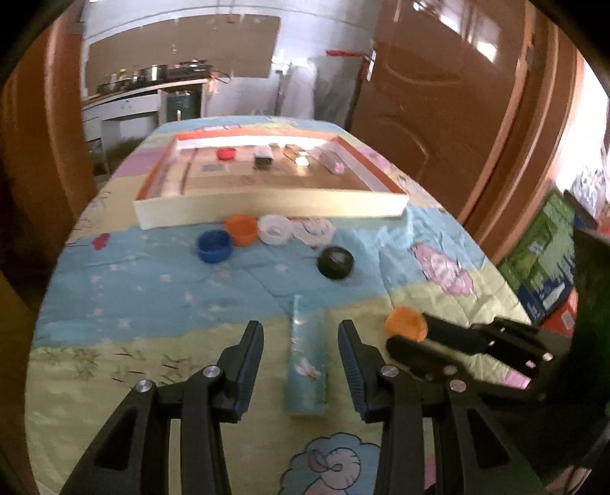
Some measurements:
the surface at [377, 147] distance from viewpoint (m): 0.90
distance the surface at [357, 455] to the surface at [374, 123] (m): 1.12
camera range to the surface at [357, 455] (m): 0.10
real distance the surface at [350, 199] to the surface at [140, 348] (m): 0.23
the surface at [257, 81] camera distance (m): 1.54
